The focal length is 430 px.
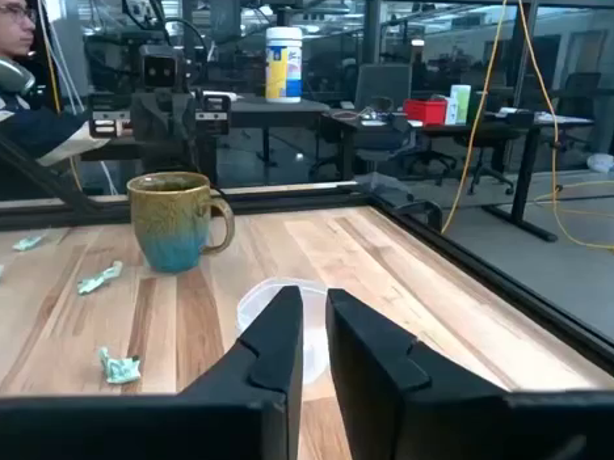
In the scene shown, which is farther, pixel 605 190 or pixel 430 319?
pixel 605 190

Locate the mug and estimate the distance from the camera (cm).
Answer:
(173, 219), 49.2 cm

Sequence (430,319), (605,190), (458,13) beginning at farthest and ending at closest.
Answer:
(605,190), (458,13), (430,319)

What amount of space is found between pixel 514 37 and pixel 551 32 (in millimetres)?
524

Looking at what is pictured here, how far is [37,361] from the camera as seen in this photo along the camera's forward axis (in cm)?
36.6

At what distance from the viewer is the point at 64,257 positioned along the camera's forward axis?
0.572m

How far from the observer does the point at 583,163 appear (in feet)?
14.876

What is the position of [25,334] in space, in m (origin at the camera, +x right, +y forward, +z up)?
(-0.281, 0.400, -0.105)

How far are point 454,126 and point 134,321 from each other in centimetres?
253.4

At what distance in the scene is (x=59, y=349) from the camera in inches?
15.07

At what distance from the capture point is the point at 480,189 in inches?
150.73

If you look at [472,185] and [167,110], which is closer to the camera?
[167,110]

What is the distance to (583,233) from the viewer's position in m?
3.082

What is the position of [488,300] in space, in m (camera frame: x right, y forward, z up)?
(0.205, 0.494, -0.081)

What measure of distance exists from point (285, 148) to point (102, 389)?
140.50 inches

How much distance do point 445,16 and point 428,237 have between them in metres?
3.727

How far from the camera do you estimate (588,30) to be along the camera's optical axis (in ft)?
13.293

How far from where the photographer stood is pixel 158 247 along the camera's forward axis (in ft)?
1.674
